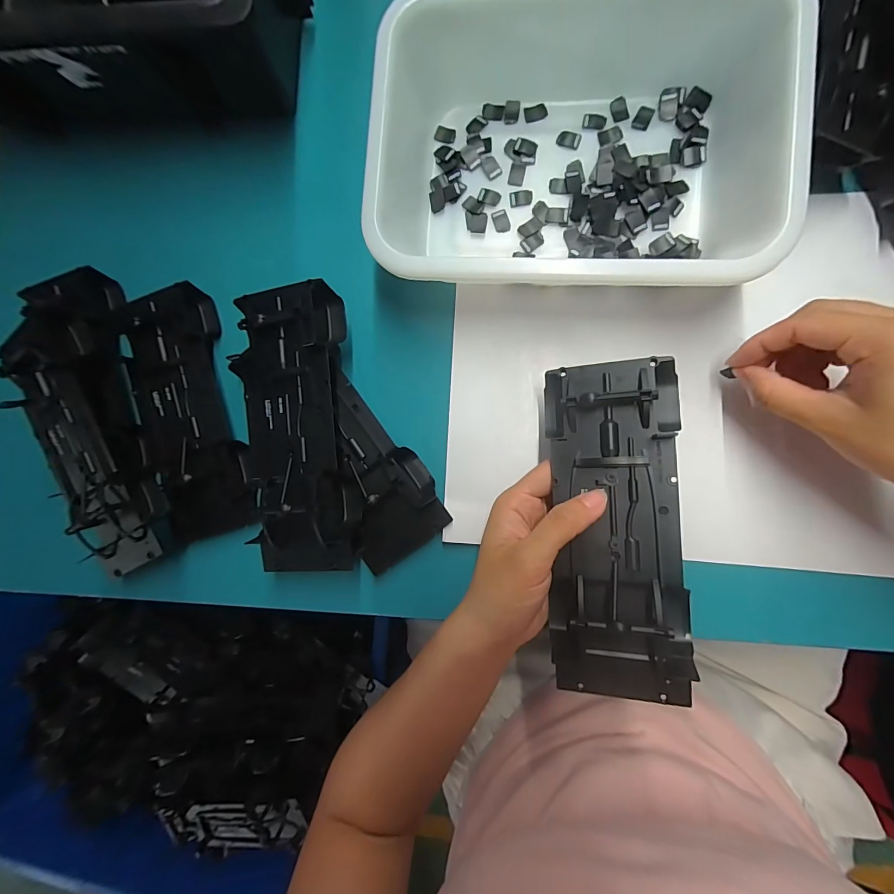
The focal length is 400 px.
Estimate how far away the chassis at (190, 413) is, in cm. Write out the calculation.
Edge pixels: (160, 289), (213, 538)
True size ~ 19.9 cm
Size in pixels = sqrt((213 - 160)**2 + (538 - 289)**2) = 255 px
Depth = focal length * true size / size in pixels = 400 * 19.9 / 255 = 31.2 cm
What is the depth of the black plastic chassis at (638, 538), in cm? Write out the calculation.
Edge pixels: (603, 363), (627, 699)
True size ~ 19.4 cm
Size in pixels = sqrt((627 - 603)**2 + (699 - 363)**2) = 337 px
Depth = focal length * true size / size in pixels = 400 * 19.4 / 337 = 23.0 cm
